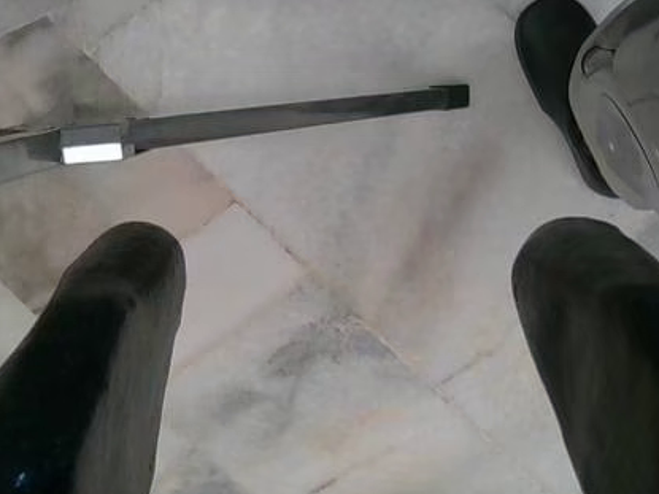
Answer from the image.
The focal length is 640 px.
**Question:** From where this photo was taken, how far away is the floor at x=318, y=35 (centimeters)?
**Answer:** 60.4cm

**Question:** Estimate, in the real 3D scene, the distance from the floor at x=318, y=35 to pixel x=342, y=138. In centimeters, please.
**Answer:** 10.2cm

**Question:** Which of pixel x=253, y=83 or pixel x=597, y=54 is the shorter distance from the camera?
**Answer:** pixel x=597, y=54

**Question:** Tell me how far it is between pixel x=597, y=54 and pixel x=264, y=177. In centimeters, please.
**Answer:** 36.7cm

**Question:** Determine whether pixel x=264, y=177 is located at a distance greater than 30cm from the camera. Answer yes or no.
**Answer:** yes

**Question:** I'm trying to figure out how much farther back pixel x=458, y=146 is than pixel x=54, y=323. Any idea (centimeters)?
**Answer:** 54.1cm

